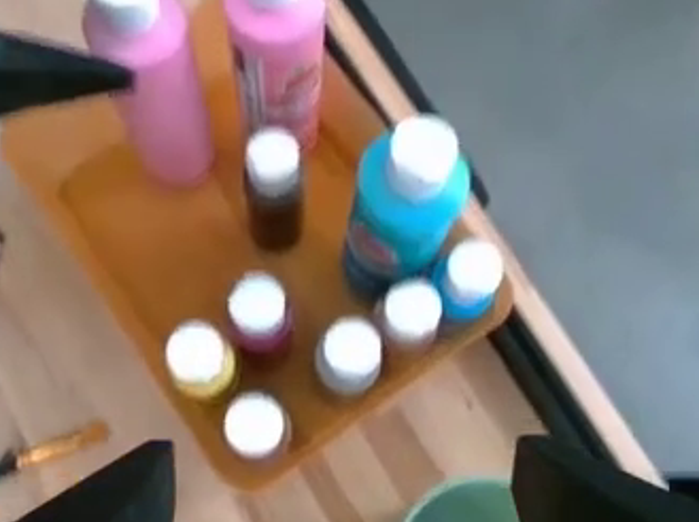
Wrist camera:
<question>An arrow in the image starts at the pink bottle at (x=258, y=11) and ends at the teal bottle at (x=413, y=192). Ignoring vertical movement, which way does it point, left or right?</question>
<answer>Right.</answer>
<question>Which way would a fan aimed from the teal bottle at (x=413, y=192) at the pink bottle at (x=258, y=11) push the air, left or right as seen by the camera?</question>
<answer>Left.</answer>
